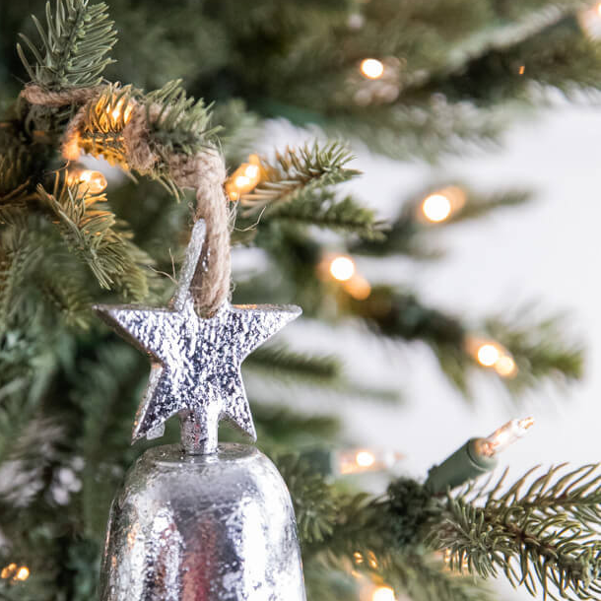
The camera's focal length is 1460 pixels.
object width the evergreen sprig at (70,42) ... 24 mm
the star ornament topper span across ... 51 mm
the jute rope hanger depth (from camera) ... 353 mm
